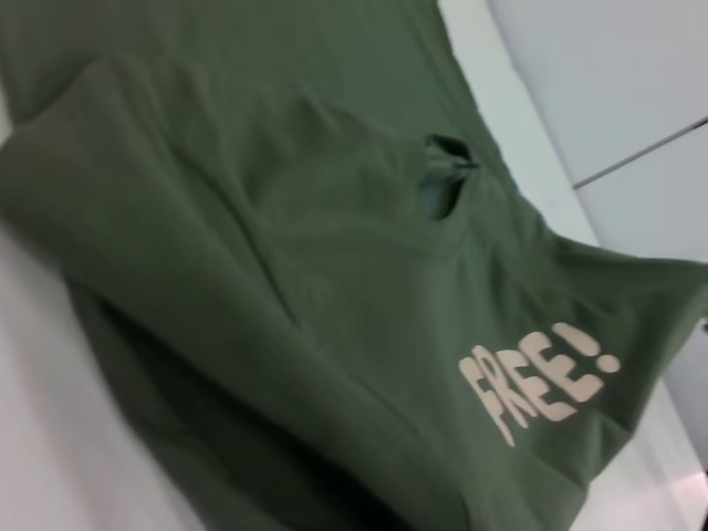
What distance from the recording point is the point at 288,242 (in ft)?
0.92

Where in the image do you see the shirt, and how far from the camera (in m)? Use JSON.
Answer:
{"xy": [278, 254], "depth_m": 0.268}

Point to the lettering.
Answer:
(543, 382)

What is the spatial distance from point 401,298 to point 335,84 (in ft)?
0.47

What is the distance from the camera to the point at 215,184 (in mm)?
255

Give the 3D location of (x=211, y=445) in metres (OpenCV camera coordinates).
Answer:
(-0.041, 0.053, 0.206)

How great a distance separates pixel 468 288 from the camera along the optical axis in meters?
0.43

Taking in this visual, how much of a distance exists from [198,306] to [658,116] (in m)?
0.81

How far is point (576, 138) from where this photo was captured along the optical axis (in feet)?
2.99

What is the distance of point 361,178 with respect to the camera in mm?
353

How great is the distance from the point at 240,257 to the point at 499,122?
55.0 cm

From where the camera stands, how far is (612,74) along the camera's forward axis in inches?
34.87

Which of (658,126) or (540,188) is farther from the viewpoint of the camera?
(658,126)

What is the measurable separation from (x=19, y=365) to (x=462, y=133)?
45.2cm

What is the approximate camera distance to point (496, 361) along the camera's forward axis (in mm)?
408

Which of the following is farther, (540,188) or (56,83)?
(540,188)

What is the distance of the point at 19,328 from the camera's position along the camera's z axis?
175mm

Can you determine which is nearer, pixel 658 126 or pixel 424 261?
pixel 424 261

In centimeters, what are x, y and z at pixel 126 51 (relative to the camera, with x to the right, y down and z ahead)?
(-8.0, -8.0, 24.9)
